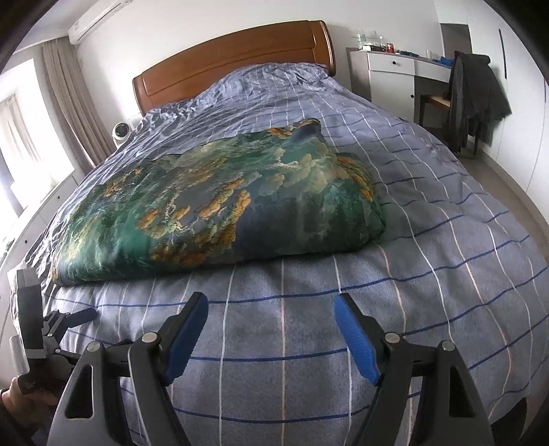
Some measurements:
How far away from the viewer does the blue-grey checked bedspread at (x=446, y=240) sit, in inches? 6.5 inches
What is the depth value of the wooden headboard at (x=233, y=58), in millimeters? 1246 millimeters
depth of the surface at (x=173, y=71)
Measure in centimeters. 128.8 centimeters
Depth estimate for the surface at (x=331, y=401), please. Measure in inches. 4.6 inches
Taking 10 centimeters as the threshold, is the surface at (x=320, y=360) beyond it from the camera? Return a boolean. true
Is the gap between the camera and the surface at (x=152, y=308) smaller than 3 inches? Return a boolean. false
